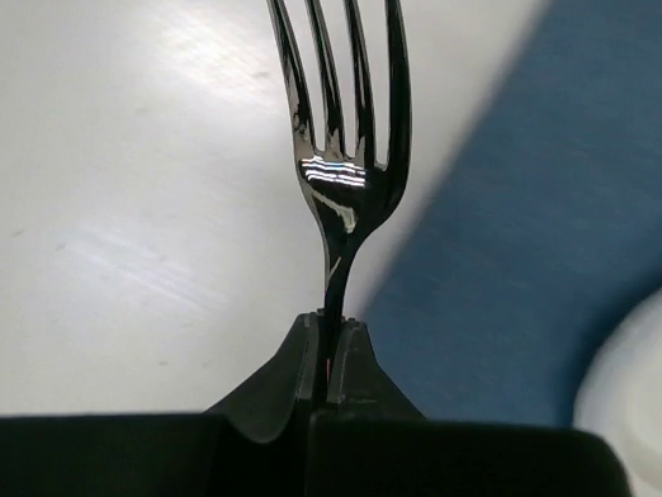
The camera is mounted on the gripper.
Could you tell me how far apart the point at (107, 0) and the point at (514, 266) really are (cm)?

25.0

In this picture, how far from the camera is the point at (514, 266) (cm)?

28.2

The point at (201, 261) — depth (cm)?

28.4

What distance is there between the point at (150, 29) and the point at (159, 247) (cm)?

11.1

